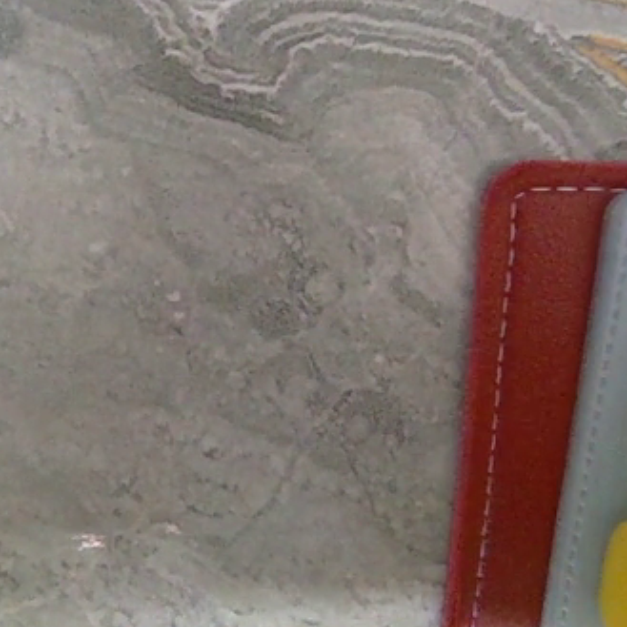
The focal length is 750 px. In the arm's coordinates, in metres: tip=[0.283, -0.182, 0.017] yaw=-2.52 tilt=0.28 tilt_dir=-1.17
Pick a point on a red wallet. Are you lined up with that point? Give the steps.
Red wallet: pixel (540, 225)
Where the gripper would land: (238, 543)
Error right in the image ~ 0.037 m
Error up in the image ~ 0.041 m
Image right, in the arm's axes = (cos(yaw), sin(yaw)) = (cos(-2.52), sin(-2.52)) = (-0.813, -0.582)
Image up, in the arm's axes = (-sin(yaw), cos(yaw)) = (0.582, -0.813)
Move = error right * image right + error up * image up = 0.037 * (-0.813, -0.582) + 0.041 * (0.582, -0.813) = (-0.006, -0.055) m
Goal = tip + move = (0.283, -0.182) + (-0.006, -0.055) = (0.277, -0.237) m
Length of the move = sqrt((-0.006)**2 + (-0.055)**2) = 0.055 m
Lined up (within 0.02 m)? 0.055 >= 0.02, so no
